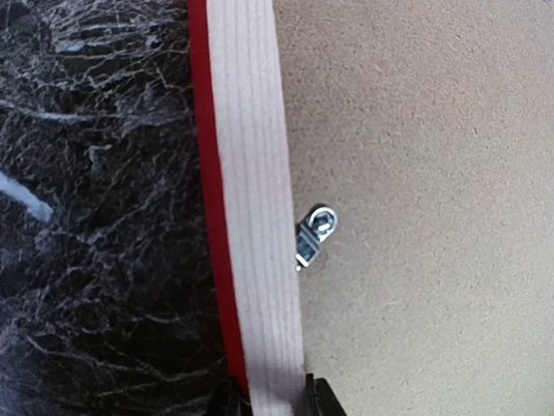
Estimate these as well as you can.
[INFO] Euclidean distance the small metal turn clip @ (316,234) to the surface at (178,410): 7 cm
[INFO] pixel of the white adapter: not in view
